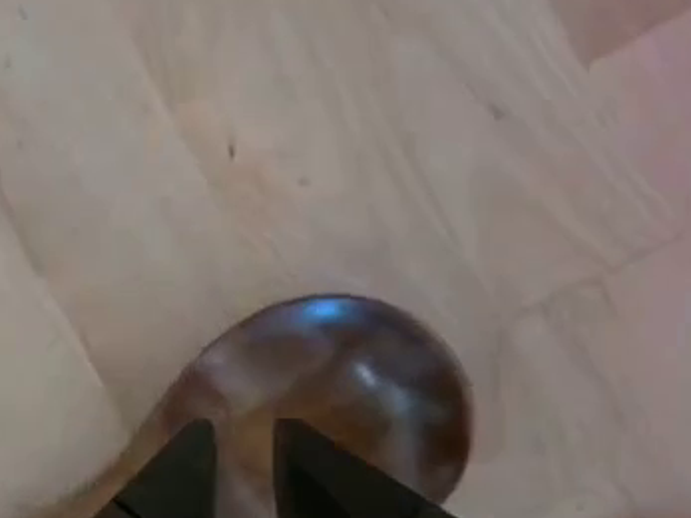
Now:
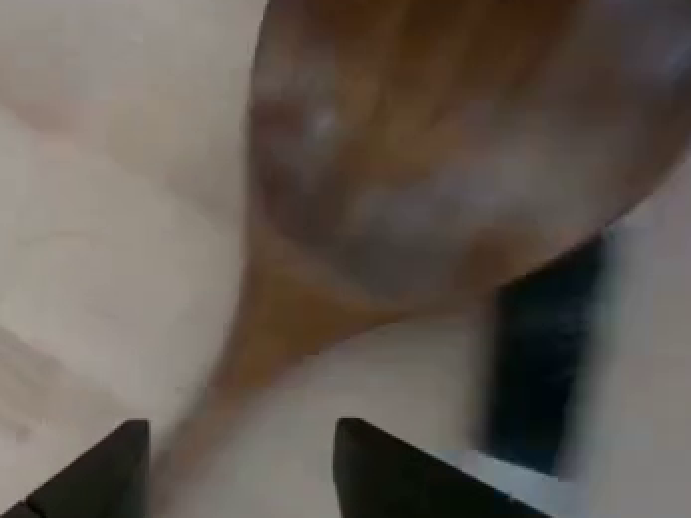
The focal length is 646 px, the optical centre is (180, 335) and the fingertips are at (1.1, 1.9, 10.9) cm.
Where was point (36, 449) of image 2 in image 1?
out of view
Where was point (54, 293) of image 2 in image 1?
out of view
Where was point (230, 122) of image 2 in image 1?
[168, 362]
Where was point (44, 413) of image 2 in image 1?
out of view
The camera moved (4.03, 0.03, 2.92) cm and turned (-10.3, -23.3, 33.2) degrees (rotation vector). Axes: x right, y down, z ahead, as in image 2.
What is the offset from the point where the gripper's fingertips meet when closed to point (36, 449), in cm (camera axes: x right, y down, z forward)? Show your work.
Match in image 1: out of view, so can't triangulate
Depth ≈ 14.8 cm
Right of the camera = (x − centre x) × depth / focal length = (36 − 180) × 14.8 / 646 = -3.3 cm
Down from the camera = (y − centre y) × depth / focal length = (449 − 335) × 14.8 / 646 = 2.6 cm
Offset = (right, down, depth) − fingertips = (-3.3, 2.6, 14.8) − (1.1, 1.9, 10.9) = (-4.4, 0.7, 3.9) cm
Between the fingers? no
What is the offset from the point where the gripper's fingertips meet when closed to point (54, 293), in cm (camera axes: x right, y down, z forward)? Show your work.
Match in image 1: out of view, so can't triangulate
Depth ≈ 13.1 cm
Right of the camera = (x − centre x) × depth / focal length = (54 − 180) × 13.1 / 646 = -2.6 cm
Down from the camera = (y − centre y) × depth / focal length = (293 − 335) × 13.1 / 646 = -0.9 cm
Offset = (right, down, depth) − fingertips = (-2.6, -0.9, 13.1) − (1.1, 1.9, 10.9) = (-3.7, -2.8, 2.2) cm
Between the fingers? no
